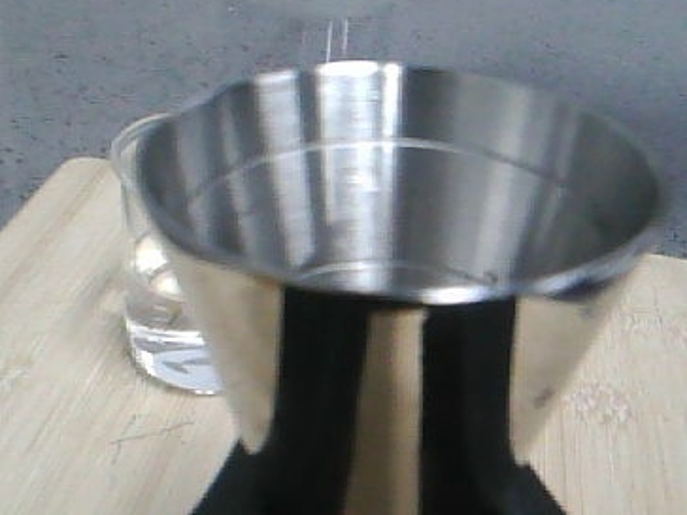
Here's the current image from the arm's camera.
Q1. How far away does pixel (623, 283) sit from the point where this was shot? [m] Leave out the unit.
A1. 0.077

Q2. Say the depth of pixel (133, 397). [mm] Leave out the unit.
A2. 247

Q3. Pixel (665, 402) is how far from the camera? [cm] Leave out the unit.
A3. 26.4

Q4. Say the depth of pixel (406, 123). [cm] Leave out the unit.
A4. 11.0

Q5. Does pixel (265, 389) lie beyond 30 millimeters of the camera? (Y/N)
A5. Y

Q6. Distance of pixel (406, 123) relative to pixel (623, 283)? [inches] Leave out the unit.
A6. 1.6

